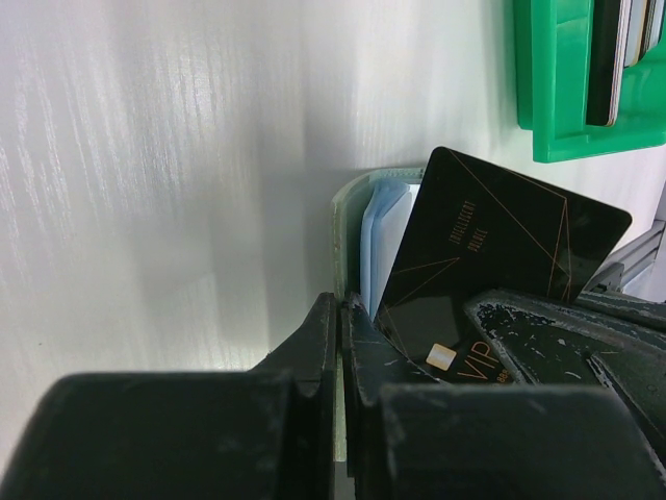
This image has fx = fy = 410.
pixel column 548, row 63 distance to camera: 212 millimetres
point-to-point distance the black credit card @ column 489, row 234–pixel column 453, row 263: 14 millimetres
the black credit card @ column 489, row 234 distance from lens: 120 millimetres
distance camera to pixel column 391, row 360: 84 millimetres
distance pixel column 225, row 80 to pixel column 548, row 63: 173 millimetres
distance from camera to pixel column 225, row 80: 136 millimetres
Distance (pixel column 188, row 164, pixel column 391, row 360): 96 millimetres
